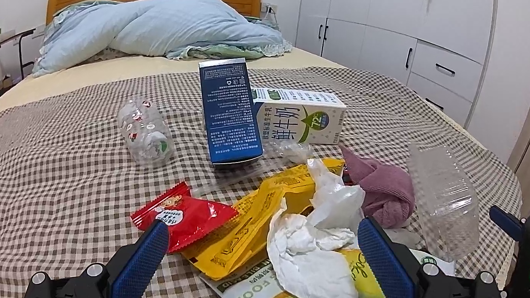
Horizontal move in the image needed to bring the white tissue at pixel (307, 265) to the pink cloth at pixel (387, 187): right.
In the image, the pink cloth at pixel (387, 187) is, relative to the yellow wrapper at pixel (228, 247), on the right.
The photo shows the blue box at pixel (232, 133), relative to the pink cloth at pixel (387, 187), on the left.
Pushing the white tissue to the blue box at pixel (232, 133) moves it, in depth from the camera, farther
